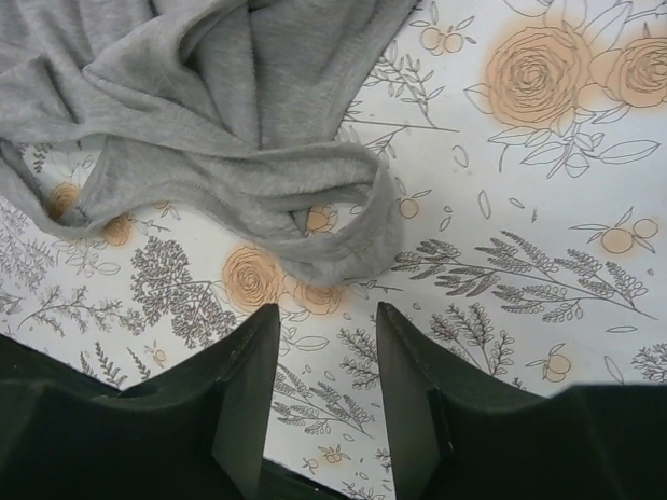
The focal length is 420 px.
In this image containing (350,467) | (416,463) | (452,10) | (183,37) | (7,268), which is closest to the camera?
(416,463)

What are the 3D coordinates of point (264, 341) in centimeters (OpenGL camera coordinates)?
(-1.9, -2.5, -11.4)

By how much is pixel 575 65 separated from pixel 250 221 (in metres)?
0.166

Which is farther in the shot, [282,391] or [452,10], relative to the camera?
[282,391]

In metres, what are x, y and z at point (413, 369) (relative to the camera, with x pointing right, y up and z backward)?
(0.016, -0.024, -0.086)

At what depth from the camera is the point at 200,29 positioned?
168 mm

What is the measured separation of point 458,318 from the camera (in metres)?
0.205

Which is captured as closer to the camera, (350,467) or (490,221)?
(490,221)

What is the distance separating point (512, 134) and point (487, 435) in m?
0.168

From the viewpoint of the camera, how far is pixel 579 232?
182 millimetres

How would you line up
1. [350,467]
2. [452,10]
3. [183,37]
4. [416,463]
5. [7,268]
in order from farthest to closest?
[7,268]
[350,467]
[452,10]
[183,37]
[416,463]

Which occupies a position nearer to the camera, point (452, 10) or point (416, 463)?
point (416, 463)

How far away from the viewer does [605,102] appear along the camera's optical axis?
0.565 feet

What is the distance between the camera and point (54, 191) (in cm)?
28.8

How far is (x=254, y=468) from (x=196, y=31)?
15.8 centimetres

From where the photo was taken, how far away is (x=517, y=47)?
18.0 centimetres

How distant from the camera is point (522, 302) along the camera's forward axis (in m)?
0.194

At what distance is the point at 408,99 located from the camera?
0.652ft

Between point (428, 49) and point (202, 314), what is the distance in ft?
0.628

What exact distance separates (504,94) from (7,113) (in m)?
0.287

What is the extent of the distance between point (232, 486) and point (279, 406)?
0.577ft

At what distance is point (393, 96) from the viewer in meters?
0.201

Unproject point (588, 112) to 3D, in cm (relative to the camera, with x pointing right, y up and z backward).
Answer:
(10.5, 5.7, -17.5)
